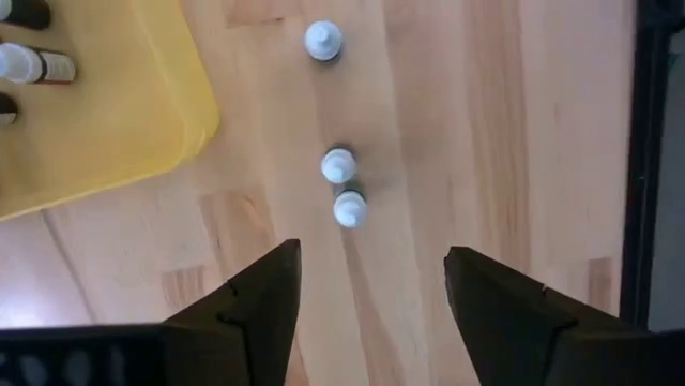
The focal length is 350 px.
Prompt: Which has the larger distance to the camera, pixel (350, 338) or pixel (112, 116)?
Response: Pixel (350, 338).

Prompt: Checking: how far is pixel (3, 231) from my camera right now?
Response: Approx. 228 mm.

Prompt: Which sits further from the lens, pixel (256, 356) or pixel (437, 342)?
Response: Pixel (437, 342).

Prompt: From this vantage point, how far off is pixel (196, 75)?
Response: Approx. 203 mm.

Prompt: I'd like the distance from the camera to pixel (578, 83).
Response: Approx. 206 mm.

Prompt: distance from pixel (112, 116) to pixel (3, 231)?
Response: Approx. 113 mm.

